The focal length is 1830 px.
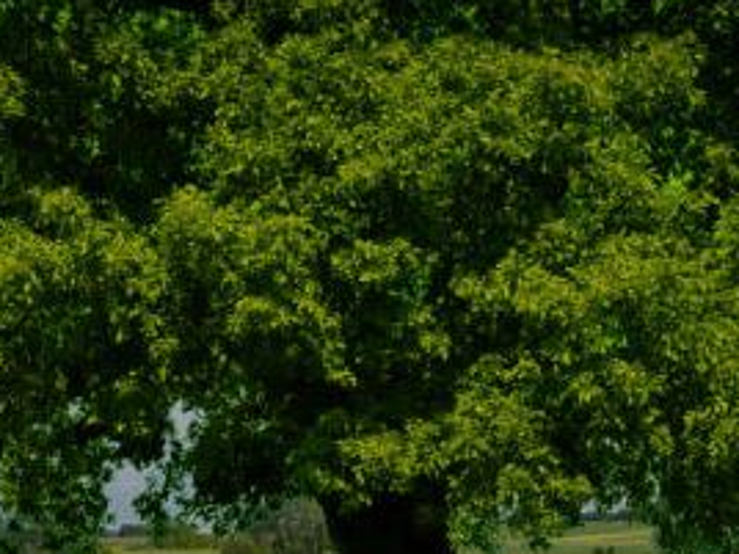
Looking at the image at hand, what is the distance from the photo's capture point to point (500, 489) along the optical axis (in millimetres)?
21554

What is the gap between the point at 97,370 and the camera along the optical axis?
25452 mm

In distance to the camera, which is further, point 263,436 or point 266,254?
point 263,436

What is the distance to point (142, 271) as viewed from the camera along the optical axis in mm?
22666

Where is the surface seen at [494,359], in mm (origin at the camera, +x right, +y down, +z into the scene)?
(1548, 1019, 22472)

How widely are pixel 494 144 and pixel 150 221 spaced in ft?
17.3

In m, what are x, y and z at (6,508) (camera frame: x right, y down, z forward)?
(-5.42, 3.48, 27.76)

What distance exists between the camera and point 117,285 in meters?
22.7

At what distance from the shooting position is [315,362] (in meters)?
22.9

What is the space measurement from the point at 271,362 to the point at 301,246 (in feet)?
5.70

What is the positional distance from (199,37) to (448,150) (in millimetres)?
4627

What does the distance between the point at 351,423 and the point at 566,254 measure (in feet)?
11.7

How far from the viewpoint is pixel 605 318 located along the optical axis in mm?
21470

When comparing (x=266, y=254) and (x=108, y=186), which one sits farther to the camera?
(x=108, y=186)

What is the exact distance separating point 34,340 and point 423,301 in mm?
4959

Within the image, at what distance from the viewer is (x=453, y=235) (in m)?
23.1

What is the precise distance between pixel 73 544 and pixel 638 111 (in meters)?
12.7

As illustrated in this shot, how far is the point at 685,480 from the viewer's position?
22.6 meters

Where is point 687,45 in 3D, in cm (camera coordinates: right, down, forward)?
(438, -318, 2511)

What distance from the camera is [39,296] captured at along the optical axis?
22.8m
